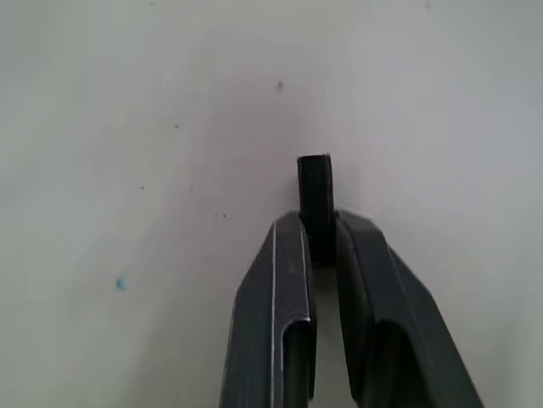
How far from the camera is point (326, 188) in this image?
0.10 m

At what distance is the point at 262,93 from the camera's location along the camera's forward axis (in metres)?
0.12

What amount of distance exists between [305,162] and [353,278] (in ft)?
0.13

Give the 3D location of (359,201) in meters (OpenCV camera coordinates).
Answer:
(0.029, -0.001, 0.106)

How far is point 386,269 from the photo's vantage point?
68mm

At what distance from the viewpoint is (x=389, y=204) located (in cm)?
10.5

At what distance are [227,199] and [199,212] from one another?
0.01m

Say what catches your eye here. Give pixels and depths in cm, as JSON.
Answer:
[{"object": "cap", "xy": [314, 195], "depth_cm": 9.5}]

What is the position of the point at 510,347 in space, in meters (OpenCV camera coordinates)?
(0.065, 0.039, 0.089)

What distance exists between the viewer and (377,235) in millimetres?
75

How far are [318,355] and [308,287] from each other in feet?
0.10

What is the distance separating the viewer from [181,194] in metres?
0.11

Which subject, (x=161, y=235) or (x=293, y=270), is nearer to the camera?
(x=293, y=270)

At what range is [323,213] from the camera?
0.309ft

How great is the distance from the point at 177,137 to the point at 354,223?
6.9cm

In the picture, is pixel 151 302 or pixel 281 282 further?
pixel 151 302

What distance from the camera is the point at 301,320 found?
6.0 centimetres
